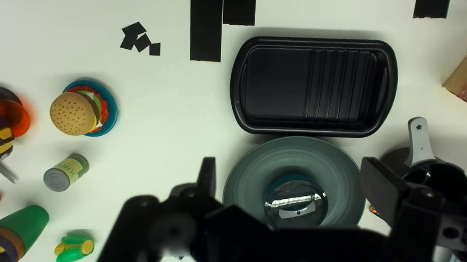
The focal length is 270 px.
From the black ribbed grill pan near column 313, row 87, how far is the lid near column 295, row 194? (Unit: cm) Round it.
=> 19 cm.
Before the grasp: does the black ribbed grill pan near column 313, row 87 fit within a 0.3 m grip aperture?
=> Yes.
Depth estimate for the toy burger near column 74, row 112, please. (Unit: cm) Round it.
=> 41 cm.
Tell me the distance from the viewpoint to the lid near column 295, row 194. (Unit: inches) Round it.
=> 18 in.
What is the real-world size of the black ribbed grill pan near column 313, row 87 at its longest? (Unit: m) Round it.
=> 0.26 m.
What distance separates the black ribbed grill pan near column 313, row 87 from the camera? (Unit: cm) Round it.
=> 44 cm.
